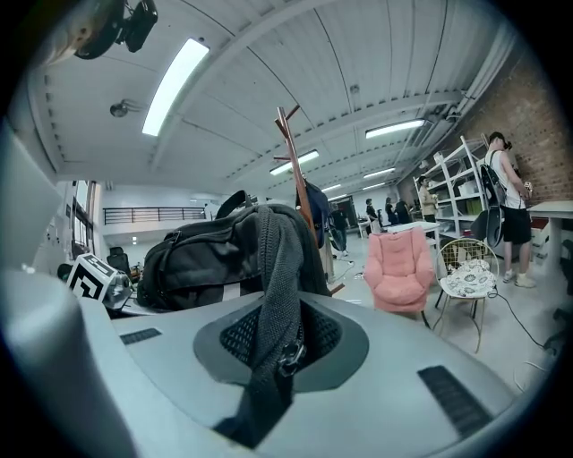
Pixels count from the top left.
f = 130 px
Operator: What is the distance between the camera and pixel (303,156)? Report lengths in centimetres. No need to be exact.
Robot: Looks like 264 cm.
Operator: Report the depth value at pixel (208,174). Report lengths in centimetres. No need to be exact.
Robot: 305 cm or so.
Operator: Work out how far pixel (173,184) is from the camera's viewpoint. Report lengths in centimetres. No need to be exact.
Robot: 290 cm from the camera.
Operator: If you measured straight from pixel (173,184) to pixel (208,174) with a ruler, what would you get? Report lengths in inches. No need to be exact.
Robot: I get 41 in.
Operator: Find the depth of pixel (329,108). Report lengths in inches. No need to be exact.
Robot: Its depth is about 69 in.
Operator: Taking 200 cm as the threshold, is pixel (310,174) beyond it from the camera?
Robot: yes
